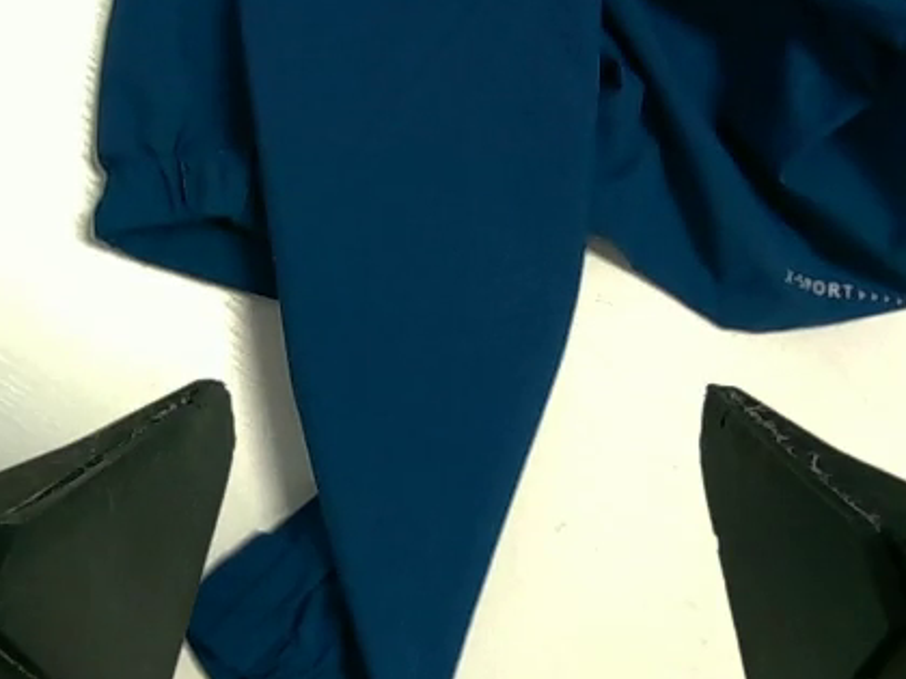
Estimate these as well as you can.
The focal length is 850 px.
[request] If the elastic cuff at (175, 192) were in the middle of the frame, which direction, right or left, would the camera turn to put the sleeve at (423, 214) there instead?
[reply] Right
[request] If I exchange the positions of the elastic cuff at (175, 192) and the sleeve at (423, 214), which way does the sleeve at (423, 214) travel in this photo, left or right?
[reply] Left
